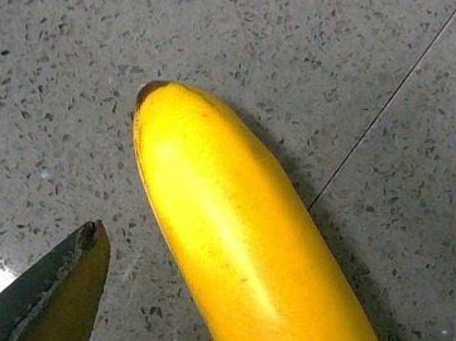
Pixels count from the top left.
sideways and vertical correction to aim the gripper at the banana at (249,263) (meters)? left by 0.009; down by 0.019
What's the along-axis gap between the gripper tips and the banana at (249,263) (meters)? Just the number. 0.010
